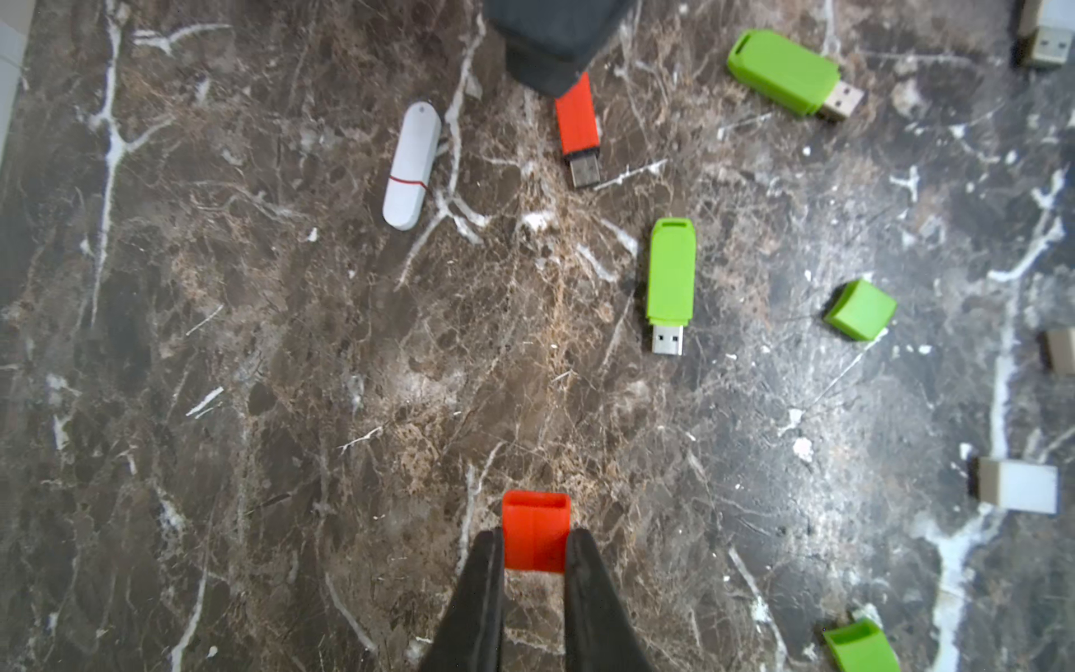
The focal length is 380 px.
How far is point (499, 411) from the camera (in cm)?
17.8
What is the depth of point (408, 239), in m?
0.193
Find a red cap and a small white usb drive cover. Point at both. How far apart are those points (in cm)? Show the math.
Red cap: pixel (535, 514), depth: about 9.1 cm
Small white usb drive cover: pixel (416, 150), depth: about 18.7 cm
Offset across the image: about 13.9 cm
Depth offset = 18.7 - 9.1 = 9.6 cm
Distance = sqrt(offset across the image^2 + depth offset^2) = sqrt(13.9^2 + 9.6^2) = 16.9 cm
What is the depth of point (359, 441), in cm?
18.9
